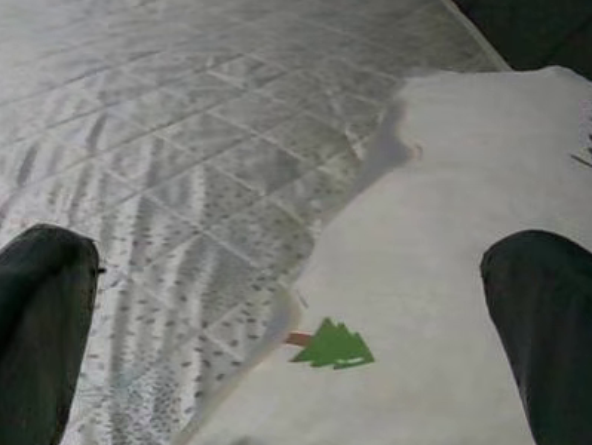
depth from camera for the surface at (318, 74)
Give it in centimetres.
94.1 centimetres
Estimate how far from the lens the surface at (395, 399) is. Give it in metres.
0.348 metres
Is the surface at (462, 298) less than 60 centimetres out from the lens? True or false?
true
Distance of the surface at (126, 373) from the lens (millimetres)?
495 millimetres
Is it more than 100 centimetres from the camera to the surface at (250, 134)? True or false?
false
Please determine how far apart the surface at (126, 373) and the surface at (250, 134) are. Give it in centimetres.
39.4 centimetres
